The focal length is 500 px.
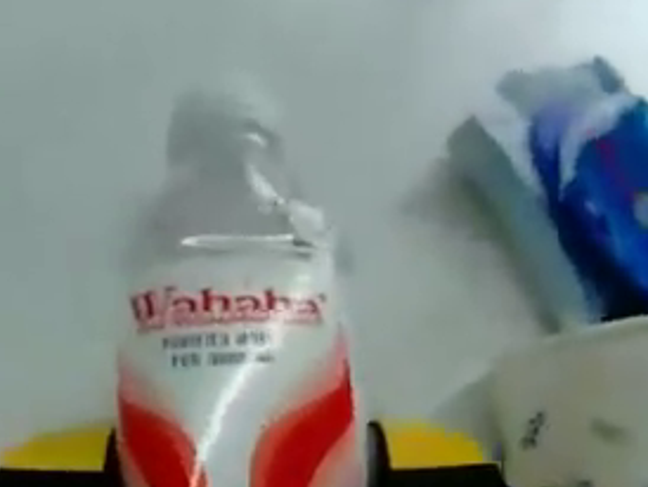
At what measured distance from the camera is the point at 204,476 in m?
0.076

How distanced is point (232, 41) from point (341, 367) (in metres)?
0.168

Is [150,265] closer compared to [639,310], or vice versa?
[150,265]

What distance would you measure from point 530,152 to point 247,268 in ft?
0.597

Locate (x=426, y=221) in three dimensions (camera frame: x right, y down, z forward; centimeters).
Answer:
(4.1, -0.8, 19.6)

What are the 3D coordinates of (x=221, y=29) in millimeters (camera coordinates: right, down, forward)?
(-45, -98, 212)

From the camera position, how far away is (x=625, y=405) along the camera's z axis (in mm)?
107

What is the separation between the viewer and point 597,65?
0.301 metres

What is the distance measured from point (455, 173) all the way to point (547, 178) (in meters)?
0.050

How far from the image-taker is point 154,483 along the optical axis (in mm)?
77

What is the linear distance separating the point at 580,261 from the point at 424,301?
0.064m

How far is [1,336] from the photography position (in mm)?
120

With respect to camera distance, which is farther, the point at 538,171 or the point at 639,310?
the point at 538,171

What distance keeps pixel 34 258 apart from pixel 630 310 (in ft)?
0.708

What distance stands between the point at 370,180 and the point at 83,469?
5.81 inches

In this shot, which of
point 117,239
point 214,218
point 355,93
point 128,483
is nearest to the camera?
point 128,483

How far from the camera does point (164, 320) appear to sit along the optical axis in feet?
0.290

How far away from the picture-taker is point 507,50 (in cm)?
29.4

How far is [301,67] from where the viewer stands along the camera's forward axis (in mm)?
215

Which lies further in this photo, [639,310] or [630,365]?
[639,310]

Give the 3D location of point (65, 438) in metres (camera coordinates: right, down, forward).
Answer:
(-0.050, 0.041, 0.087)

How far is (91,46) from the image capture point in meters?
0.183

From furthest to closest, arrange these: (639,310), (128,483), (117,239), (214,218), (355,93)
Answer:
(355,93), (639,310), (117,239), (214,218), (128,483)
